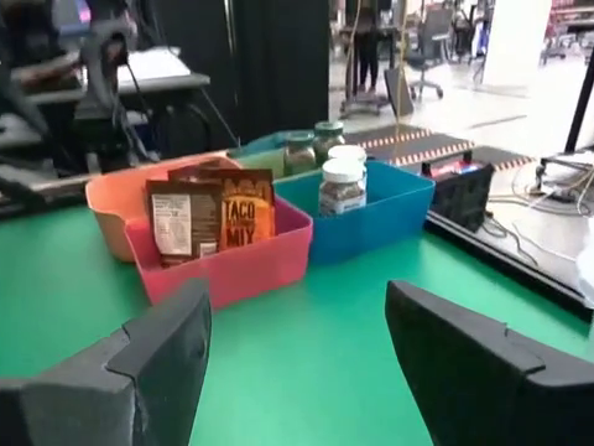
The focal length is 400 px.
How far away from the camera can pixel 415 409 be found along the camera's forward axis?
0.297 meters

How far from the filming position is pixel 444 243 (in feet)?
1.682

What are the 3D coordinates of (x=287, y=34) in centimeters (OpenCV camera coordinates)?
(-5.6, -106.5, 226.9)

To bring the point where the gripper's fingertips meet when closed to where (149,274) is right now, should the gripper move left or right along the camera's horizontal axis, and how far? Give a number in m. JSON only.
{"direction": "left", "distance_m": 0.133}

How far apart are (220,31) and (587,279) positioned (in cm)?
243.7

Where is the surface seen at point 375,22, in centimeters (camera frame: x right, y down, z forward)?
(97.4, -250.4, 511.7)

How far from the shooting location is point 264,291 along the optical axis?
1.397ft

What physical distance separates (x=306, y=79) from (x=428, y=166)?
0.883 metres

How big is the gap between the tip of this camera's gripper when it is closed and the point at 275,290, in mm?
327

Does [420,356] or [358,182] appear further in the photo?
[358,182]

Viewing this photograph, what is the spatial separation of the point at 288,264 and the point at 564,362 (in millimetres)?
364

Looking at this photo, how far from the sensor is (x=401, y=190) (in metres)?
0.567

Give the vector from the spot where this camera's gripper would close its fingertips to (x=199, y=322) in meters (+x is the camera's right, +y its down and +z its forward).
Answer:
(-0.024, 0.003, -0.019)

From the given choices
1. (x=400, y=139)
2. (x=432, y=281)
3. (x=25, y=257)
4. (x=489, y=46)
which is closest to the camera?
(x=432, y=281)

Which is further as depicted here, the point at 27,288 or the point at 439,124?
the point at 439,124

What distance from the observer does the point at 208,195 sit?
0.396 m

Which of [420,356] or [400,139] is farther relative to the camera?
[400,139]

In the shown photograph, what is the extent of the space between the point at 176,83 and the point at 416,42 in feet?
17.996

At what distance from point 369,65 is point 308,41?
3.380 meters

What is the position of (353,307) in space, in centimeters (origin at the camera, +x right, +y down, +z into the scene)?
(5.5, 8.4, 40.4)

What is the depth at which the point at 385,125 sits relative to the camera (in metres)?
4.530

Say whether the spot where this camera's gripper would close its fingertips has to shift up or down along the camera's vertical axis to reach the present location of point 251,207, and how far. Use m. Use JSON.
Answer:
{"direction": "up", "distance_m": 0.036}

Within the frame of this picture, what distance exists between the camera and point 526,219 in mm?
2450

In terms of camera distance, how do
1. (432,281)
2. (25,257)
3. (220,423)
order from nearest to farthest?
(220,423), (432,281), (25,257)

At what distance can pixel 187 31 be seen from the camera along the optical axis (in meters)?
2.168

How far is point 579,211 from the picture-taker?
252.9cm

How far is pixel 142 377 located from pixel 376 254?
17.68 inches
